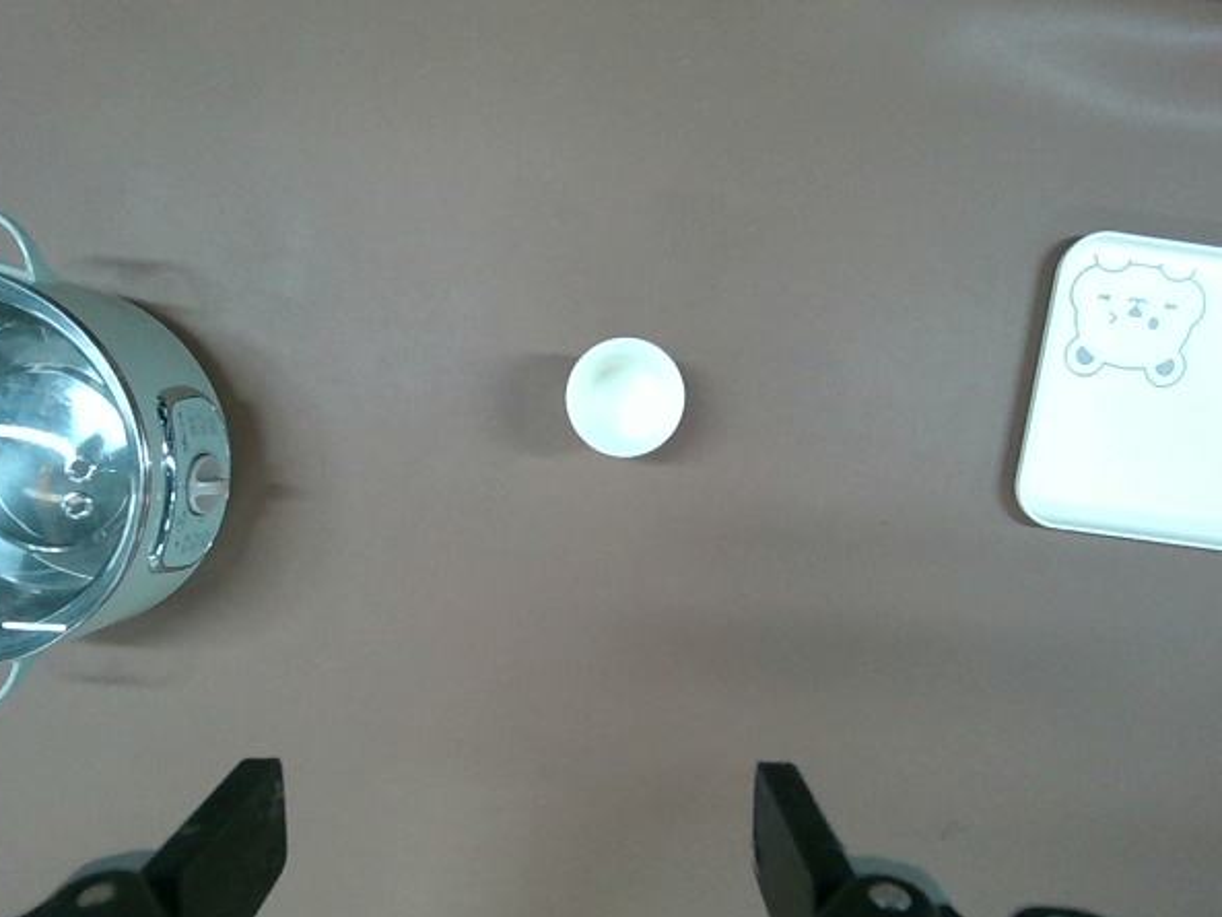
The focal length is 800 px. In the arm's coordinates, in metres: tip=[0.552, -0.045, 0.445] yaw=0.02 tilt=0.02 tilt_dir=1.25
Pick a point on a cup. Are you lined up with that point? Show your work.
Cup: at (625, 386)
Where the gripper would land: (553, 544)
Gap right in the picture ≈ 0.052 m
Gap up in the picture ≈ 0.114 m
Picture right, in the arm's axes = (cos(yaw), sin(yaw)) = (cos(0.02), sin(0.02)) = (1.000, 0.020)
Picture up, in the arm's axes = (-sin(yaw), cos(yaw)) = (-0.020, 1.000)
Move = gap right × picture right + gap up × picture up = 0.052 × (1.000, 0.020) + 0.114 × (-0.020, 1.000) = (0.050, 0.115) m
Goal = tip + move = (0.552, -0.045) + (0.050, 0.115) = (0.602, 0.070) m
Length of the move = √(0.050² + 0.115²) = 0.125 m
Lined up (within 0.02 m)? 0.125 ≥ 0.02, so no
